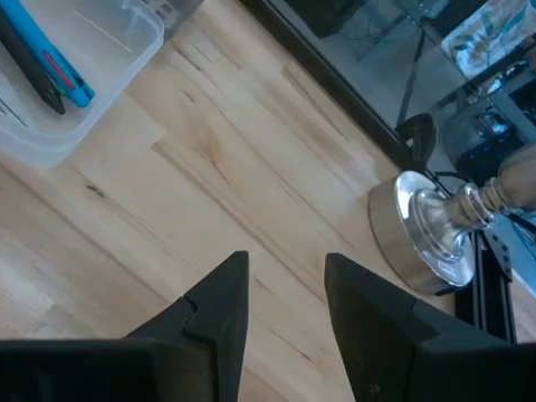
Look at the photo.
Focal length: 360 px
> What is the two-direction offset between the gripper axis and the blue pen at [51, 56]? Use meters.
left: 0.128 m and up: 0.063 m
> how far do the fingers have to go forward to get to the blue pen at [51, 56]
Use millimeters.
about 128 mm
